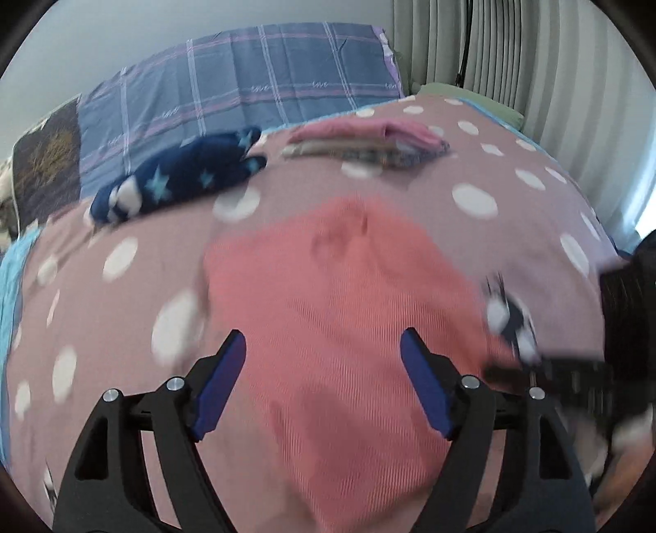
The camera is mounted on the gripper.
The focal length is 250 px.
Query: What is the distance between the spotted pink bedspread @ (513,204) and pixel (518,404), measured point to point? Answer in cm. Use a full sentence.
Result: Going straight from the spotted pink bedspread @ (513,204) to pixel (518,404) covers 36.4 centimetres.
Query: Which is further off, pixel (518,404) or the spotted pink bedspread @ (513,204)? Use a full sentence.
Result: Measured from the camera, the farther of pixel (518,404) and the spotted pink bedspread @ (513,204) is the spotted pink bedspread @ (513,204).
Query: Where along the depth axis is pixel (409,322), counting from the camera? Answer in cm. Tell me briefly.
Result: The scene depth at pixel (409,322) is 20.6 centimetres.
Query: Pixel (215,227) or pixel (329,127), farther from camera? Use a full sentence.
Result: Between pixel (215,227) and pixel (329,127), the more distant from the lens is pixel (329,127).
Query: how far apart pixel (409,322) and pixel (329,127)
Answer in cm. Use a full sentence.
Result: The actual distance between pixel (409,322) and pixel (329,127) is close to 34.8 centimetres.
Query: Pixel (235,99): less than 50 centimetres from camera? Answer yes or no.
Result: no
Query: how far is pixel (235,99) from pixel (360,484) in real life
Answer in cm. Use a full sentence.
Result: In the real scene, pixel (360,484) and pixel (235,99) are separated by 104.6 centimetres, point to point.
